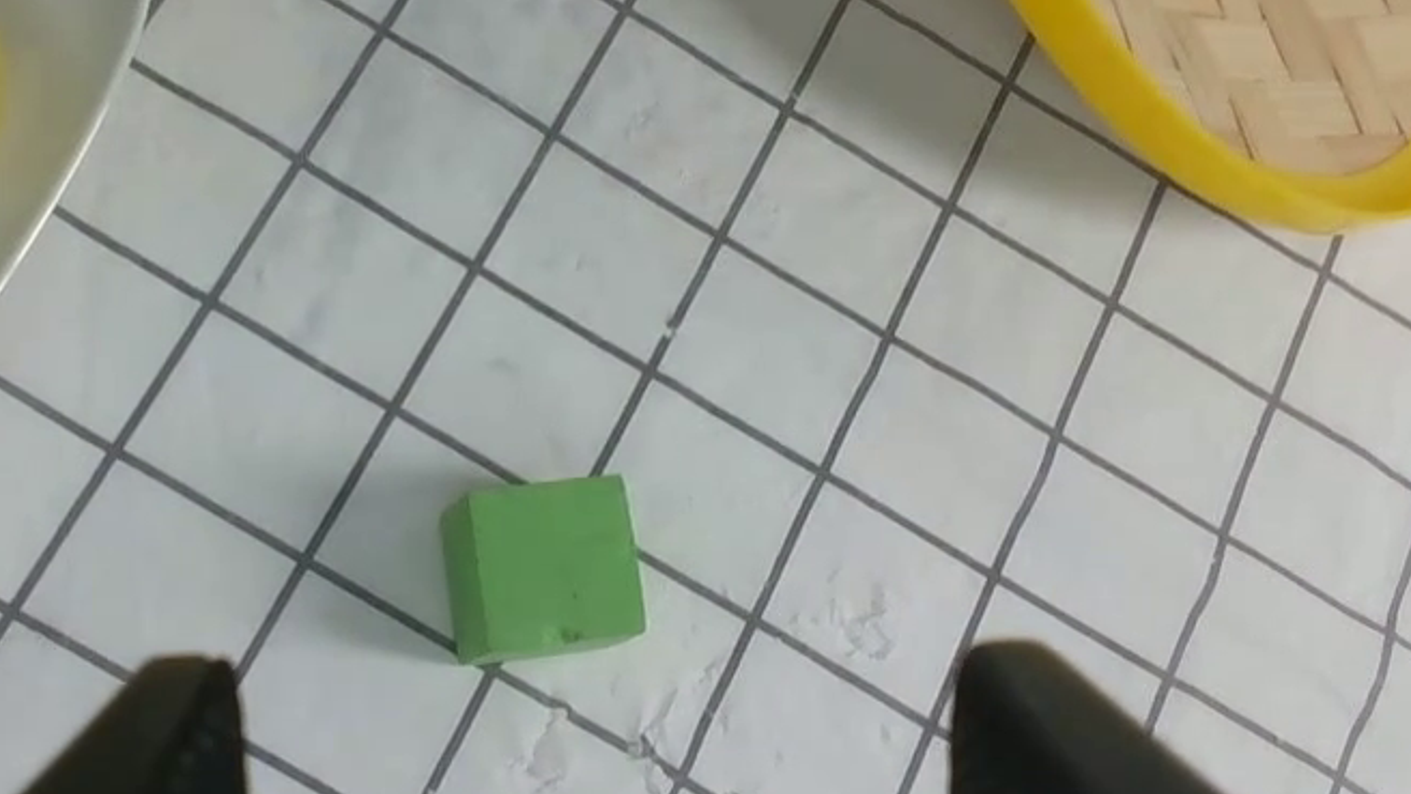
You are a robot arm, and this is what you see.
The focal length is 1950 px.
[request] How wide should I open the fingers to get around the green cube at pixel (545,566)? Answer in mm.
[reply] Something like 42 millimeters.
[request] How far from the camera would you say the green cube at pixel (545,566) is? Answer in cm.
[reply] About 41 centimeters from the camera.
